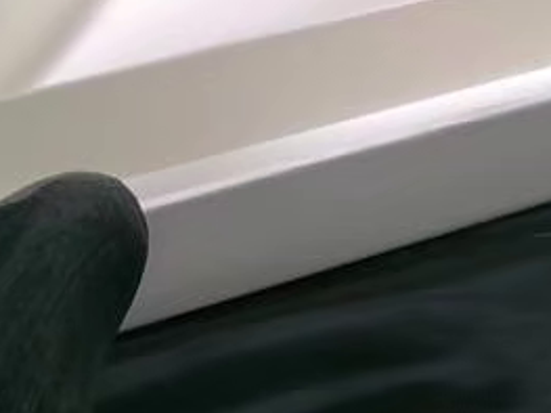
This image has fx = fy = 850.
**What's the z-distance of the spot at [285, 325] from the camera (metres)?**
Around 0.164m

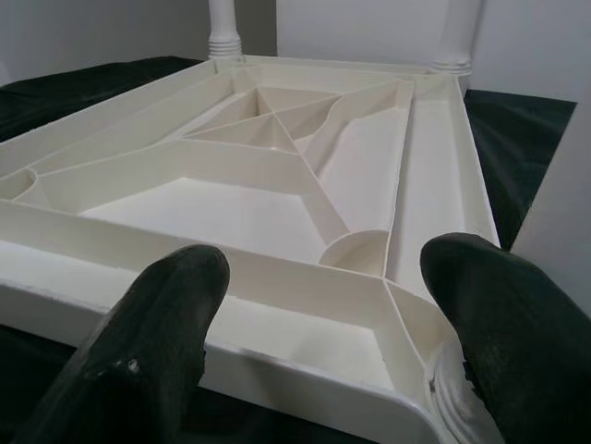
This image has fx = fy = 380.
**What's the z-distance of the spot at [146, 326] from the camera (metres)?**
Around 0.063m

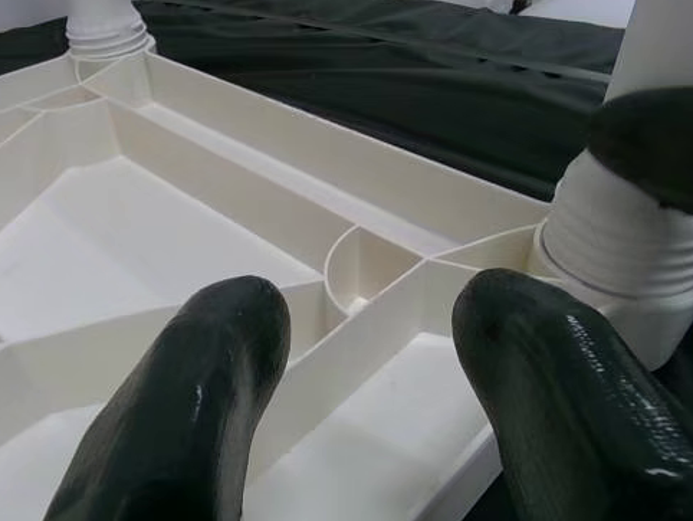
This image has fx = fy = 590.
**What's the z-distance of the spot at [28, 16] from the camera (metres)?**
Around 0.461m

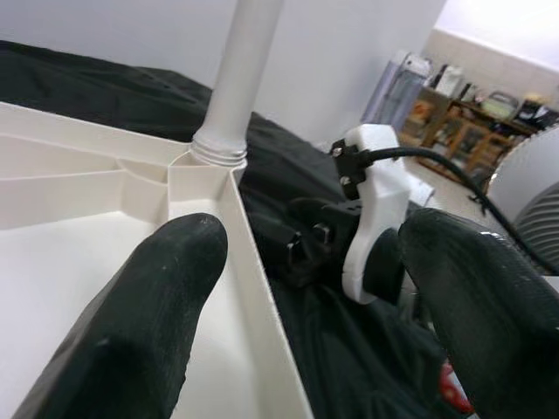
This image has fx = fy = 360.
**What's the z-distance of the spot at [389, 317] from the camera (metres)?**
Around 0.270m

